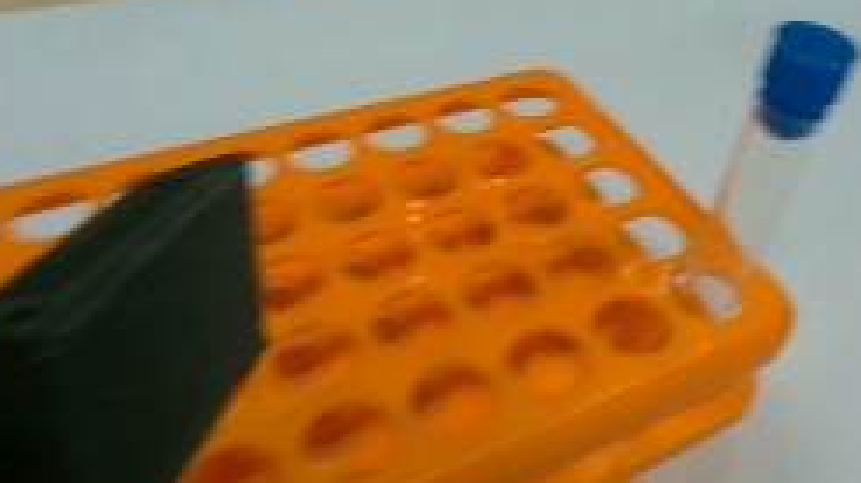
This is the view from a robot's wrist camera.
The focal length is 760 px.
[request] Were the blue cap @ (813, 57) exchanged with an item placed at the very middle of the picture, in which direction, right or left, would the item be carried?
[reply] Right
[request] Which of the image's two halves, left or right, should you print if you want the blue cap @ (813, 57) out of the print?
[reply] Left
